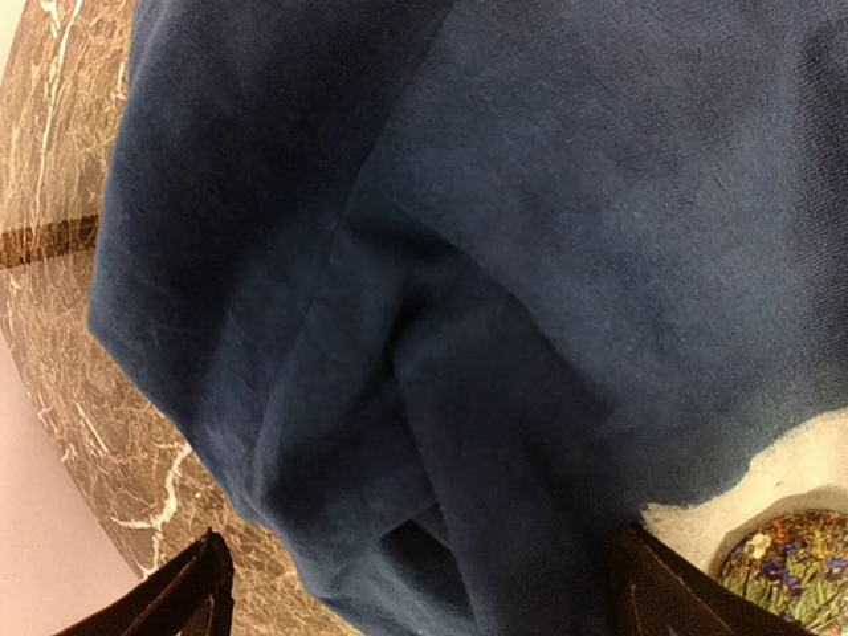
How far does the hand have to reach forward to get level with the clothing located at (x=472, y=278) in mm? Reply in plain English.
In the pointing direction, the distance still to close between the jaws and the clothing located at (x=472, y=278) is 21 millimeters.
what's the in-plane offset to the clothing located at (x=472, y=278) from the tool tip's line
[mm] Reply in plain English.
Before approaching the clothing located at (x=472, y=278), the arm must first move 9 millimeters to the right and 59 millimeters up.
